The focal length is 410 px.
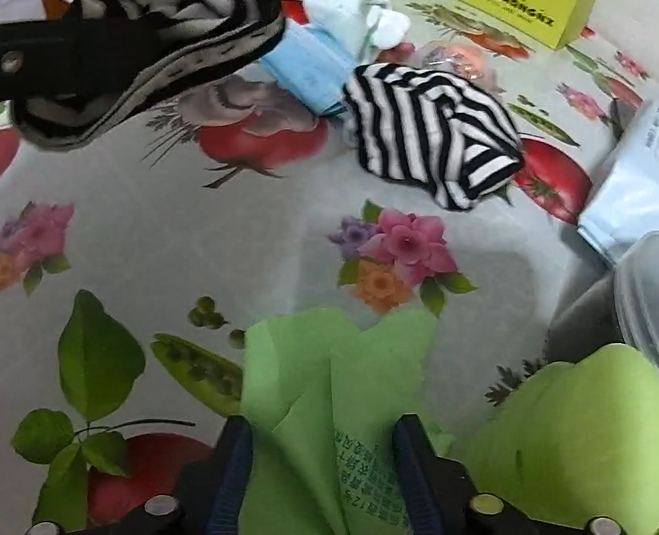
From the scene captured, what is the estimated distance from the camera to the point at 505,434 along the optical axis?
96 mm

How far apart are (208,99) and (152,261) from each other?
11.1cm

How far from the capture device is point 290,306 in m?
0.148

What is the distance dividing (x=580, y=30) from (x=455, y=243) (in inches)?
17.44

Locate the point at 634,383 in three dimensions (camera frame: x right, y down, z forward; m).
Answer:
(0.077, 0.026, 0.078)

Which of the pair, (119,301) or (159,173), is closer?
(119,301)

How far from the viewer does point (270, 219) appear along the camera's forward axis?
0.169 m

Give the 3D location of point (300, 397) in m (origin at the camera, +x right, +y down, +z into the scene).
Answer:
(-0.009, 0.039, 0.118)

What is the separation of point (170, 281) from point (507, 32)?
384 mm

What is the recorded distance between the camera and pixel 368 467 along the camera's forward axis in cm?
10.7

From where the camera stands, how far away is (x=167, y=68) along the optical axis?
0.279 ft

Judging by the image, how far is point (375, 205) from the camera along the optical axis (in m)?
0.178

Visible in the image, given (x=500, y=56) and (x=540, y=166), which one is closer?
(x=540, y=166)

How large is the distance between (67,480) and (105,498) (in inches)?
0.65

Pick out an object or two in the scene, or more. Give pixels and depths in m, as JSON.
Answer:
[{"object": "green cloth", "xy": [331, 401], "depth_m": 0.116}, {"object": "green round bottle", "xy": [580, 441], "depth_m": 0.072}]

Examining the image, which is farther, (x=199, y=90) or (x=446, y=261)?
(x=199, y=90)

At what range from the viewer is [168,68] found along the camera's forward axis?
0.085m

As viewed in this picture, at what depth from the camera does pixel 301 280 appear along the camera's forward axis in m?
0.154
